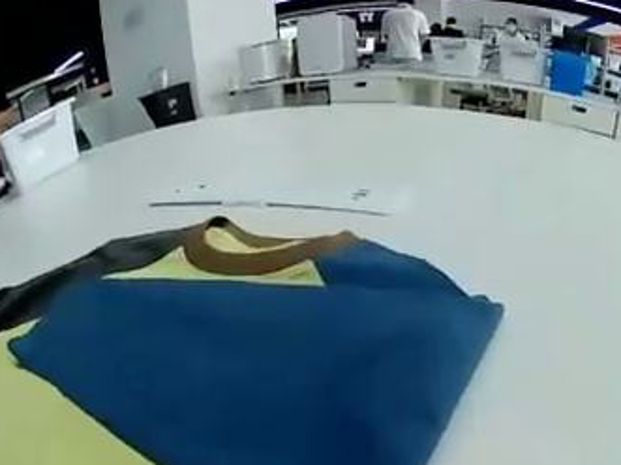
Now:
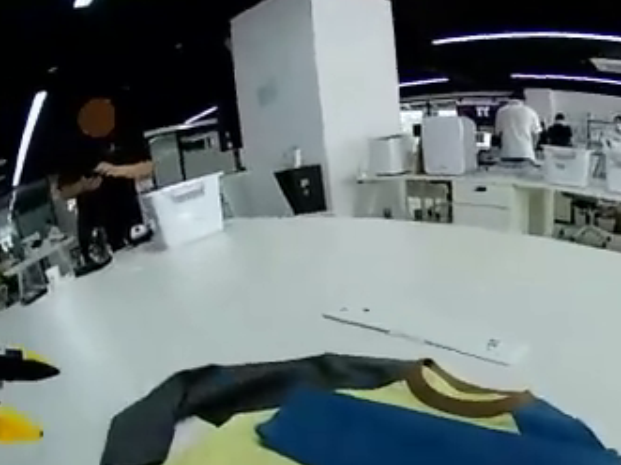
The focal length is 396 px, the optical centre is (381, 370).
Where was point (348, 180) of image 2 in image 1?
[219, 94]
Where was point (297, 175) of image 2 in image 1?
[164, 96]
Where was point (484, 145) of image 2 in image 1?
[367, 50]
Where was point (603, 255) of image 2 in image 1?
[500, 120]
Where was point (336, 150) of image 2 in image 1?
[206, 65]
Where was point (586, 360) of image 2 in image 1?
[492, 205]
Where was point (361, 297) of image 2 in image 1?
[200, 178]
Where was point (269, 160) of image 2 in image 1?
[134, 85]
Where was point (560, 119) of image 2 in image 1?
[451, 22]
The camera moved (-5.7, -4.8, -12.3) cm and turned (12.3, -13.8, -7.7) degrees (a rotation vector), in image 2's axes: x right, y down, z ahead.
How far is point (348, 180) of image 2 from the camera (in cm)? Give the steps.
Same point in image 1: (219, 94)
Lens distortion: too large to triangulate
Estimated depth ≈ 268.7 cm
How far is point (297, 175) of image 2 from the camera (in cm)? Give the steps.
Same point in image 1: (164, 96)
Lens distortion: too large to triangulate
Estimated depth ≈ 243.6 cm
